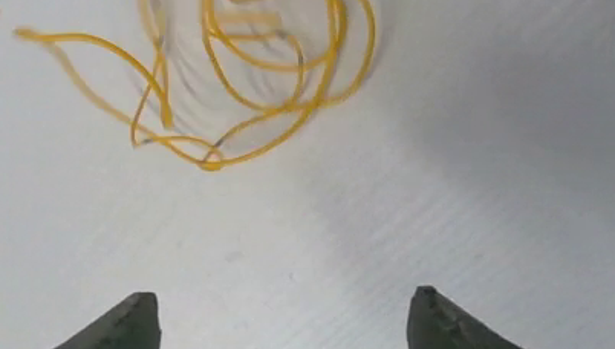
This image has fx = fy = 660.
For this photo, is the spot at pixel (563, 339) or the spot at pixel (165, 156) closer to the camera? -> The spot at pixel (563, 339).
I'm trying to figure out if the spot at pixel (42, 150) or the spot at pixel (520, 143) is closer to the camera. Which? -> Looks like the spot at pixel (520, 143).
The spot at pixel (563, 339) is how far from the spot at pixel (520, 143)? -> Just about 0.063 meters.
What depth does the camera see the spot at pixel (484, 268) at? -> About 0.209 meters.
